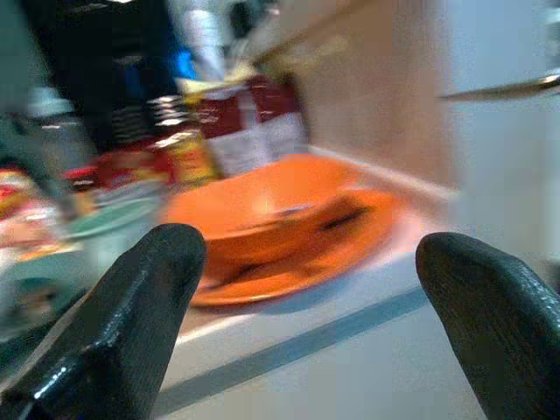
Find the distance between the point at (462, 237) and the camera.
A) 5.4 inches
B) 3.6 inches
=> B
In the actual world, the point at (465, 351) is how far from the point at (53, 309)?
A) 8.6 inches
B) 13.2 inches
=> B
Seen from the camera, which is farther off, the point at (193, 352) or the point at (53, 309)?
A) the point at (53, 309)
B) the point at (193, 352)
=> A
Can you tell how far the point at (518, 315) is from the camera?
A) 2.5 inches
B) 1.3 inches
C) 0.7 inches
=> A
What's the distance from my viewpoint to the point at (224, 311)?
A) 5.9 inches
B) 11.0 inches
=> B
Who's closer to the camera, the point at (530, 359) or the point at (465, 351)?
A) the point at (465, 351)
B) the point at (530, 359)
=> B
Distance, the point at (530, 359) to the point at (224, 311)?
A) 38.3 inches
B) 4.8 inches
C) 9.6 inches
D) 19.1 inches
=> C
